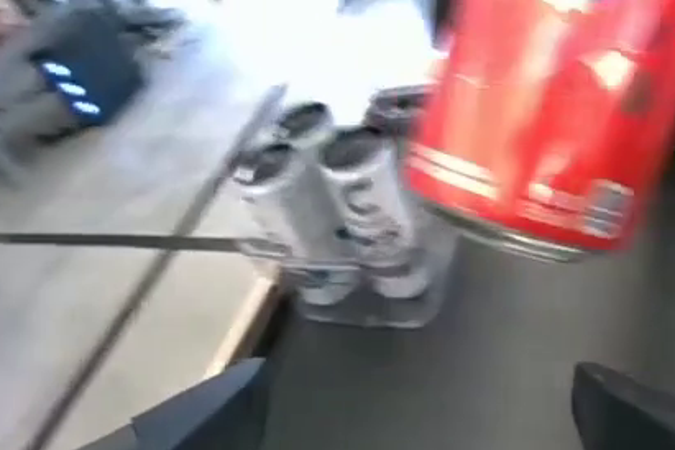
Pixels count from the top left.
- the red can located at [567, 107] lateral side vs the fingertips: right
- TCP to the red can located at [567, 107] along tool axis: 51 millimeters
- Own-frame vertical gripper shift toward the red can located at [567, 107]: up
